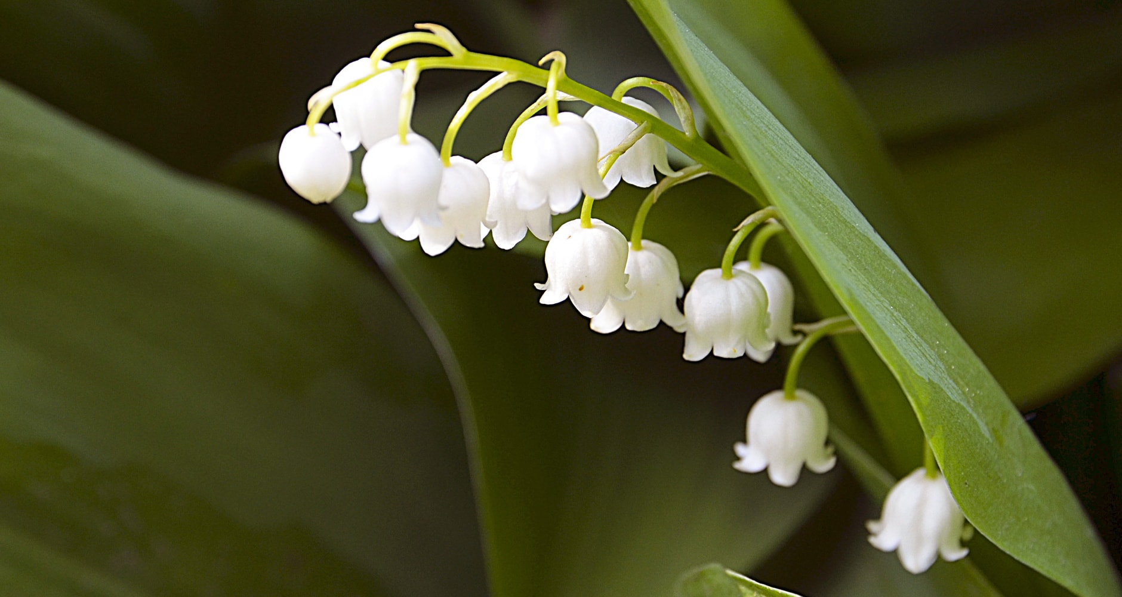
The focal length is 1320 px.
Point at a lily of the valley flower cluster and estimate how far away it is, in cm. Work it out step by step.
Location: (599, 251)
Edges: (341, 71), (958, 514)
Apparent size = √((958 − 341)² + (514 − 71)²) = 760 px
Actual size ≈ 5.8 cm
Distance = focal length × actual size / apparent size = 1320 × 5.8 / 760 = 10.1 cm
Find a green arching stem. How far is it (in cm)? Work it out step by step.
Location: (583, 95)
Edges: (338, 89), (755, 179)
Apparent size = √((755 − 338)² + (179 − 89)²) = 427 px
Actual size ≈ 3.1 cm
Distance = focal length × actual size / apparent size = 1320 × 3.1 / 427 = 9.6 cm
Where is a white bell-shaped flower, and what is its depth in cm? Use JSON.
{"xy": [920, 522], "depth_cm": 12.4}
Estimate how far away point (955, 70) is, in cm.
15.7
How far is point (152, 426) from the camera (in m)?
0.140
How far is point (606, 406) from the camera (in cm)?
15.1
